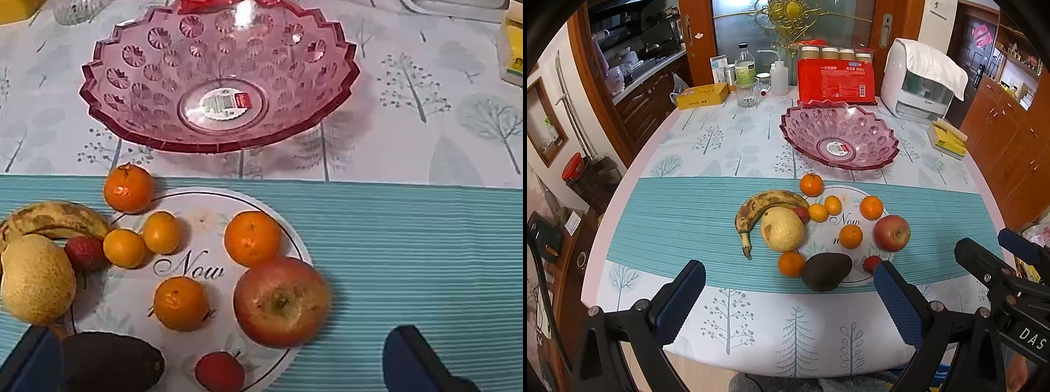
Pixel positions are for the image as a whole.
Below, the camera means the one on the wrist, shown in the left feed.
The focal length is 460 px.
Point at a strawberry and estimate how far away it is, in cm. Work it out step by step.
Position in the image: (218, 371)
Opposite edges: (202, 355), (238, 391)
Size in the image = √((238 − 202)² + (391 − 355)²) = 51 px
Physical size ≈ 3.5 cm
Distance from the camera = focal length × physical size / size in the image = 460 × 3.5 / 51 = 31.6 cm
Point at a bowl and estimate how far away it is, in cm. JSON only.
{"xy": [222, 69], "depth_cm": 53.0}
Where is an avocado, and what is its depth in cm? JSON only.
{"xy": [109, 369], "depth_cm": 28.1}
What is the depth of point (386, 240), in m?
0.376
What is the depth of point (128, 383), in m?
0.285
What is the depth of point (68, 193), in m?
0.440
